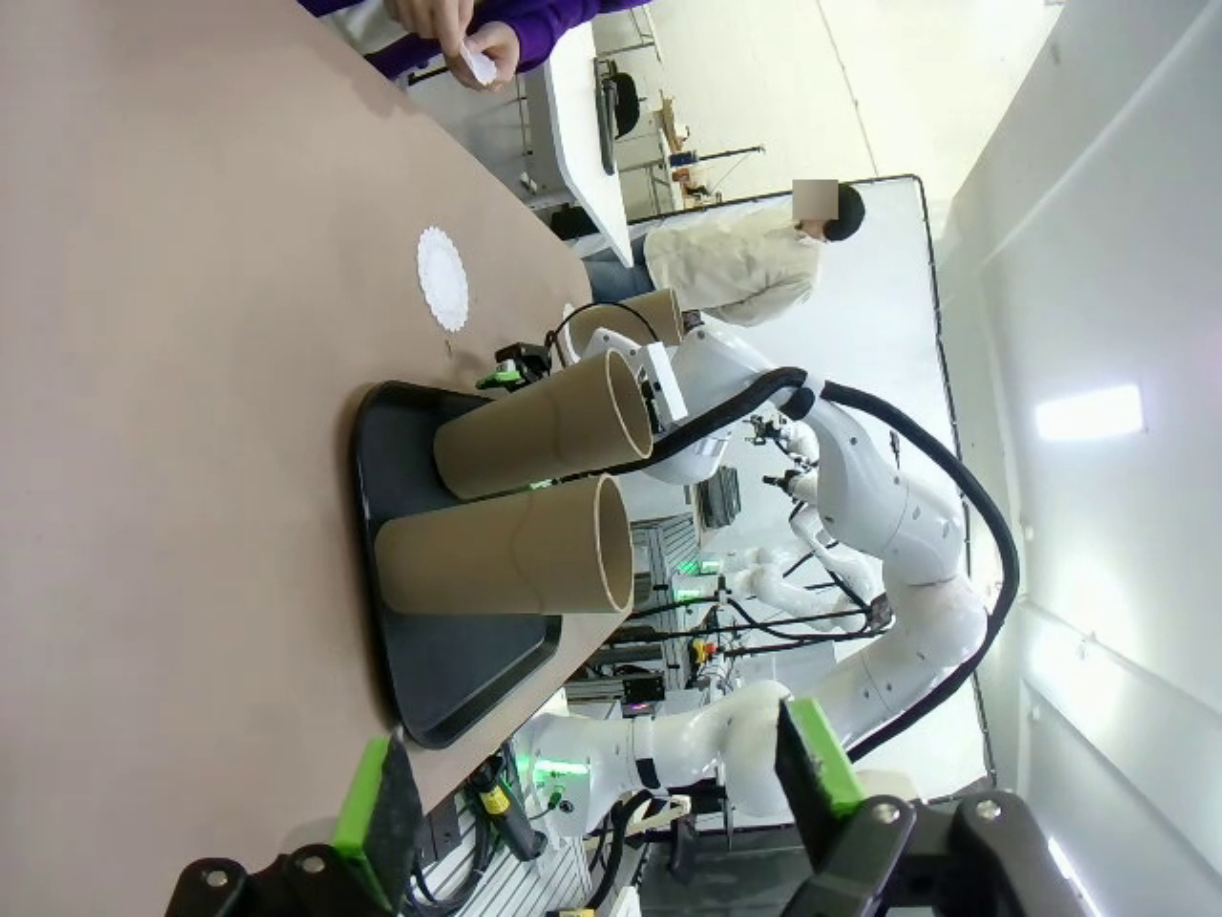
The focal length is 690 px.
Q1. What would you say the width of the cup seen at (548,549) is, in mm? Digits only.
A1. 71

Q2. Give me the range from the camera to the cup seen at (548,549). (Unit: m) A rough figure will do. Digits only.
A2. 0.38

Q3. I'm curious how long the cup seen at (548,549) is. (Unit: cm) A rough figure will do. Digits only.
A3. 17

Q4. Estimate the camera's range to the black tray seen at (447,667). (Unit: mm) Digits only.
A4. 508

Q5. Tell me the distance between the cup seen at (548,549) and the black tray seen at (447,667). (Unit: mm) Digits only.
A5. 186

